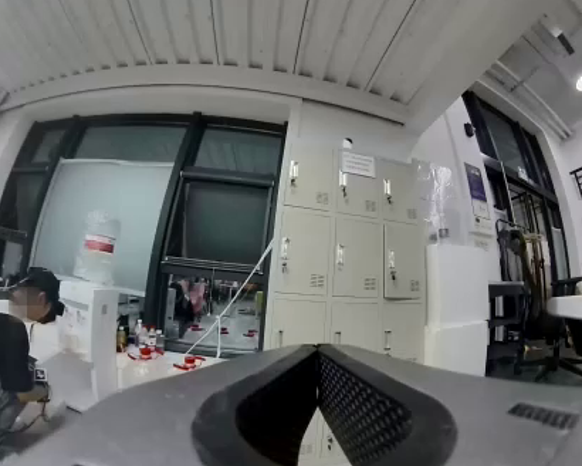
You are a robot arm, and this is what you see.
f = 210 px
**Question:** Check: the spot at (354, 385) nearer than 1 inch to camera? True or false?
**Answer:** False.

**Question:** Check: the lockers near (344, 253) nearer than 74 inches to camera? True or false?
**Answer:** True.

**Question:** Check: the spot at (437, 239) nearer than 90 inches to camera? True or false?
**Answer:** True.

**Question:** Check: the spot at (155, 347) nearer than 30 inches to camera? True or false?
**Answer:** False.

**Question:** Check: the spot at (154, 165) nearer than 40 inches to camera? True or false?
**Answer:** False.

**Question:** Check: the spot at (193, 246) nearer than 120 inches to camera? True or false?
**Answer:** True.

